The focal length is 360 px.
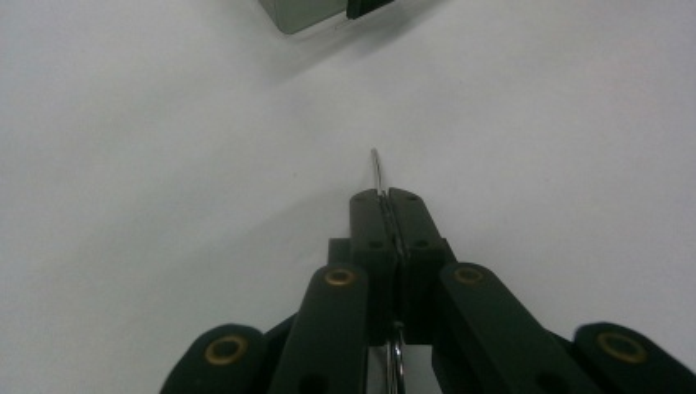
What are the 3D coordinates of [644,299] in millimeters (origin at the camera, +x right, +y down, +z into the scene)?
(98, 34, 117)

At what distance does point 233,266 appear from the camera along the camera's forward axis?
0.107 meters

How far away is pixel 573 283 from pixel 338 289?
90 millimetres

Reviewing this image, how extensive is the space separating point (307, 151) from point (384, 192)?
0.097 feet

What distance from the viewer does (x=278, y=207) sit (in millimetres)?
113

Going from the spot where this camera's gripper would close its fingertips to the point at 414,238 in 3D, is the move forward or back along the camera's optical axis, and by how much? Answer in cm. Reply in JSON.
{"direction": "back", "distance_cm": 3.4}

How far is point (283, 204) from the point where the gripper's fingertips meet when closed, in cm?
3.1

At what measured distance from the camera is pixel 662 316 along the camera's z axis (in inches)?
4.57

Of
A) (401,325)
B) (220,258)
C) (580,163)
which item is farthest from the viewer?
(580,163)

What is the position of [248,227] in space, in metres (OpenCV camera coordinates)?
(-0.031, 0.009, 0.111)

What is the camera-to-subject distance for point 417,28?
139mm

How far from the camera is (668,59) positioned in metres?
0.147

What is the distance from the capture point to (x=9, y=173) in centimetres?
10.8

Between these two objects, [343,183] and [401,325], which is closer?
[401,325]

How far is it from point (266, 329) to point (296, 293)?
0.013 meters

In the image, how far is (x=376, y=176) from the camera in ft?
0.391

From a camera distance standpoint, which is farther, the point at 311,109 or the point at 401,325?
the point at 311,109

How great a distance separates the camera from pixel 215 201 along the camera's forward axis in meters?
0.112

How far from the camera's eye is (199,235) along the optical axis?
0.357 feet

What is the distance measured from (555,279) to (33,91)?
182mm

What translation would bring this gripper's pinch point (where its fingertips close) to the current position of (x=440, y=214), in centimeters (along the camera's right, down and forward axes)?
(2.1, -0.2, 0.5)

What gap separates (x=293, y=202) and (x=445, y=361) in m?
0.065

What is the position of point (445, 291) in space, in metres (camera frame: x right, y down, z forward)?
(0.019, 0.018, 0.069)

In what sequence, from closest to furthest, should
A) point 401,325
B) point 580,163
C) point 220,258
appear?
point 401,325
point 220,258
point 580,163

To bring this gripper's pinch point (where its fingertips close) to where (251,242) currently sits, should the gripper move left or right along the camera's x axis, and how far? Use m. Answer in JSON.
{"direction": "left", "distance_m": 0.039}

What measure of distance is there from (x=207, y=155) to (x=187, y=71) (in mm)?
33

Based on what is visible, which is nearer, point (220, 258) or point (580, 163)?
point (220, 258)
